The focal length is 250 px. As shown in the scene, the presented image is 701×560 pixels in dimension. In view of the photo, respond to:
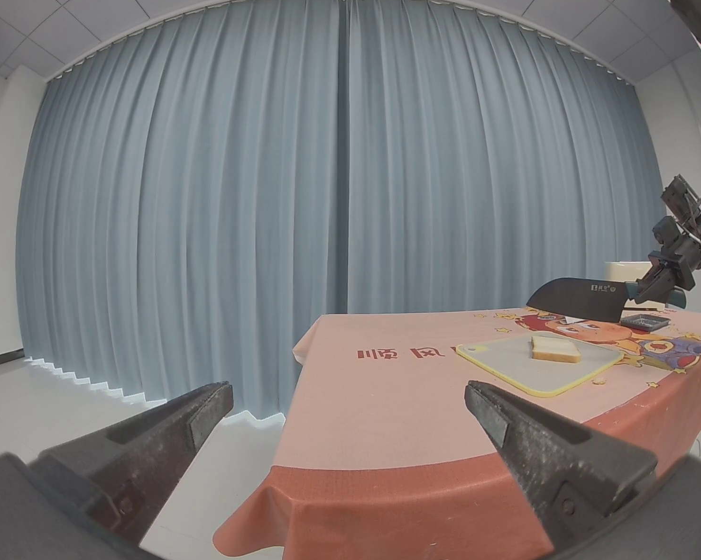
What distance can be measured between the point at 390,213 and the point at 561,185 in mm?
1197

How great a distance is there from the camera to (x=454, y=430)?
0.653 feet

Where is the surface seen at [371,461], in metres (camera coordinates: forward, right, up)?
(0.167, 0.017, -0.140)

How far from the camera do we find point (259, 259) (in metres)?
1.18

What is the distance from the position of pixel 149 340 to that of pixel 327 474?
154.5 cm

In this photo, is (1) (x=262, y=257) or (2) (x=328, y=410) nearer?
(2) (x=328, y=410)

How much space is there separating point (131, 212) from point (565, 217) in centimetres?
263.5

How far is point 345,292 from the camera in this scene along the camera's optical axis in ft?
3.90

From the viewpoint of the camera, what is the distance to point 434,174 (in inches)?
47.39

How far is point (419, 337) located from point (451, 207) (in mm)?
982

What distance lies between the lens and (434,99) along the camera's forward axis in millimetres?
1184

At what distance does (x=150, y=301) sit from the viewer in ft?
3.77

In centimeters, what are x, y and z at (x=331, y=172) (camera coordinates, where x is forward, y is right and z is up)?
(113.4, -9.0, 52.0)

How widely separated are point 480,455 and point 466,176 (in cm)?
135.7

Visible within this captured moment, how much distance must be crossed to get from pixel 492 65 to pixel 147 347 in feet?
9.31

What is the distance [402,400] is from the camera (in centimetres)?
25.8

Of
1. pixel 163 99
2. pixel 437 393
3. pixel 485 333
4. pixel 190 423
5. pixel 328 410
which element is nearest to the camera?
pixel 190 423

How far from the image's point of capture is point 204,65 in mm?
1042

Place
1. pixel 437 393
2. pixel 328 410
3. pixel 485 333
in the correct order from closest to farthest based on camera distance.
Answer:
pixel 328 410
pixel 437 393
pixel 485 333

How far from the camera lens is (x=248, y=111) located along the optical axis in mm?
1105

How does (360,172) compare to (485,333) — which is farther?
(360,172)

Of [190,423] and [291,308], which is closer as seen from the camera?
[190,423]

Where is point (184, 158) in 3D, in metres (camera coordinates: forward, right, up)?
(1.098, -0.910, 0.666)
